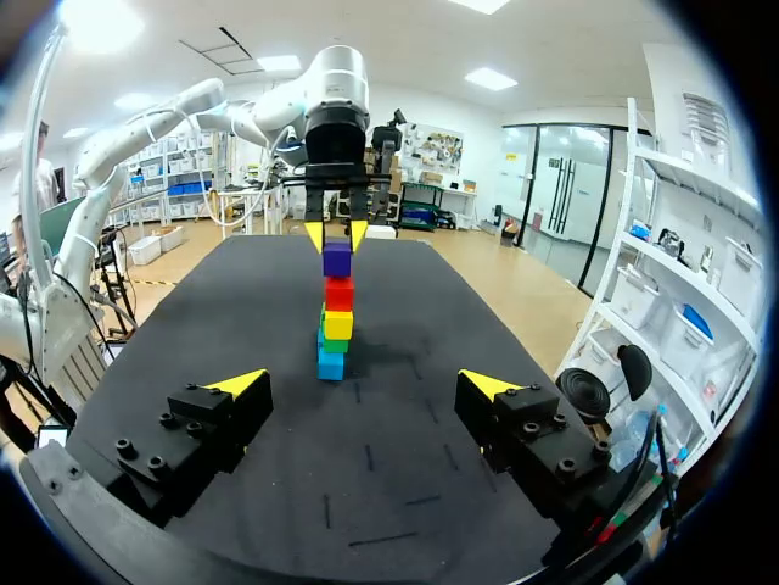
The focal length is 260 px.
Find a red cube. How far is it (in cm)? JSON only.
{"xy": [338, 289], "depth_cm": 27.7}
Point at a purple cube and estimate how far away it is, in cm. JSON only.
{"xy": [336, 256], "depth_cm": 27.4}
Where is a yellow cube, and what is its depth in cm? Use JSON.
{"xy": [338, 322], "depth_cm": 28.0}
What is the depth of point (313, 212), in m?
0.284
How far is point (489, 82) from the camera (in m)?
2.588
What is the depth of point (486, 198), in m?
4.602
